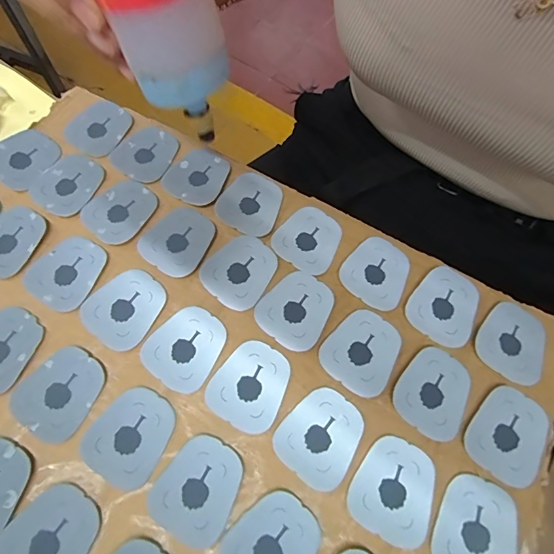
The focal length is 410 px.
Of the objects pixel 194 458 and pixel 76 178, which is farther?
pixel 76 178

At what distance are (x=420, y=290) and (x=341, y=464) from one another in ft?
0.305

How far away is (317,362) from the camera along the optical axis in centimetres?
20.1

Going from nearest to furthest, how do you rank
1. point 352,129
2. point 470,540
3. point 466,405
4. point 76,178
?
point 470,540
point 466,405
point 76,178
point 352,129

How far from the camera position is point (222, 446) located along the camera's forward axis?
186mm

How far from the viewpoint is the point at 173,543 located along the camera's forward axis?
17.5 centimetres

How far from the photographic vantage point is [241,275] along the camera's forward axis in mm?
218

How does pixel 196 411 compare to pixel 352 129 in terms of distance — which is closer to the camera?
pixel 196 411

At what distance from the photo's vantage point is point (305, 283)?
8.54 inches

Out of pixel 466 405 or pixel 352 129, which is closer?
pixel 466 405

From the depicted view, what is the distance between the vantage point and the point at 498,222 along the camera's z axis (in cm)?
32.2

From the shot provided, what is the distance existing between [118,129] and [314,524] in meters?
0.237

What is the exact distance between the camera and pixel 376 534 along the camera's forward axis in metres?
0.177

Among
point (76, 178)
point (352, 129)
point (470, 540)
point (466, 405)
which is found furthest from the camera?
point (352, 129)

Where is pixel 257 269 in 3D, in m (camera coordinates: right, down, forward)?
(-0.011, -0.005, 0.220)

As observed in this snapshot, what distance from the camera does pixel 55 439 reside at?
0.607 feet

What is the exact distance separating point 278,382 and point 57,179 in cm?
17.0

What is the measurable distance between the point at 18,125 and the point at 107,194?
0.121 meters

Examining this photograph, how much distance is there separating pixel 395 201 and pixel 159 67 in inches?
8.26

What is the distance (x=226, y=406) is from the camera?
193mm

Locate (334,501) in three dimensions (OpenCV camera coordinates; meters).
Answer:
(0.024, 0.094, 0.180)

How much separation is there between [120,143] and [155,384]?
0.146 metres

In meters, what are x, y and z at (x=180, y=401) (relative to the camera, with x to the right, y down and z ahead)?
(-0.046, 0.058, 0.196)
